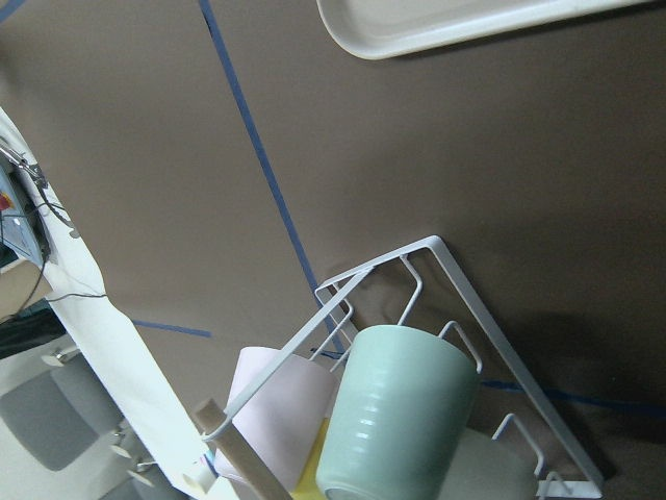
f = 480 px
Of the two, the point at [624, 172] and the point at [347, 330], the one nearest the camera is the point at [624, 172].
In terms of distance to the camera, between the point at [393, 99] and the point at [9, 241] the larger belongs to the point at [9, 241].
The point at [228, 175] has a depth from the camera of 41.8 cm.
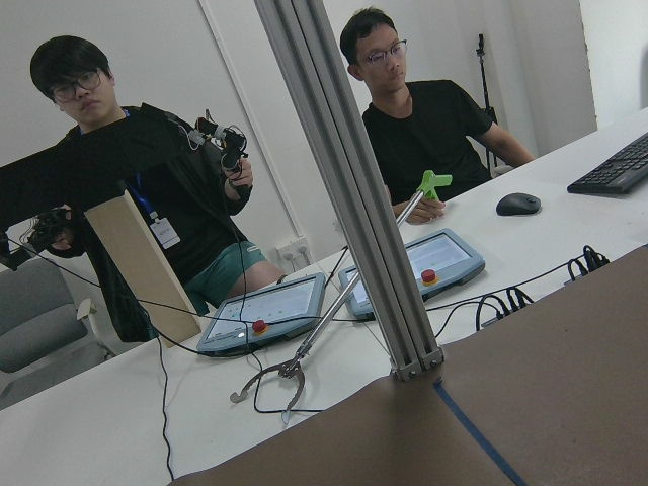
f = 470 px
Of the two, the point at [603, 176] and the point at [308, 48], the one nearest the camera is the point at [308, 48].
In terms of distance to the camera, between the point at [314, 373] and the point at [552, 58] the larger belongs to the point at [552, 58].
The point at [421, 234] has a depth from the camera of 127.0 cm.
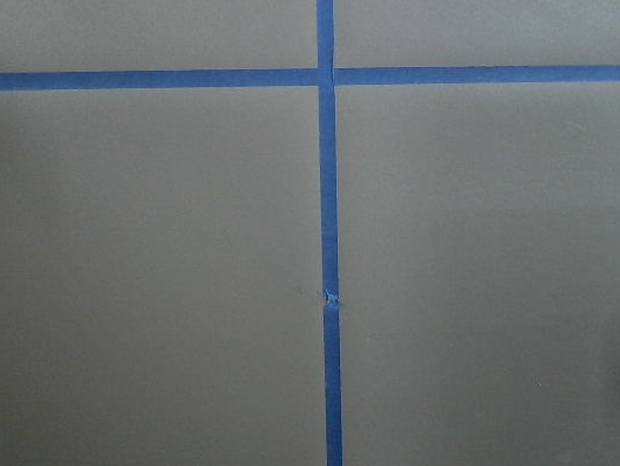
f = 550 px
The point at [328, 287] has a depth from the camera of 33.6 cm.
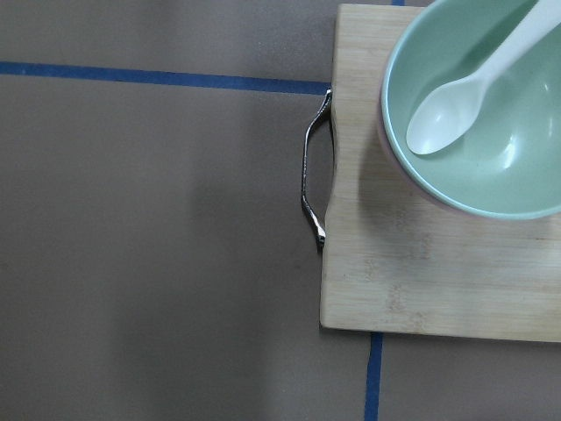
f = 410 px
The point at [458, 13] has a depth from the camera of 24.0 cm.
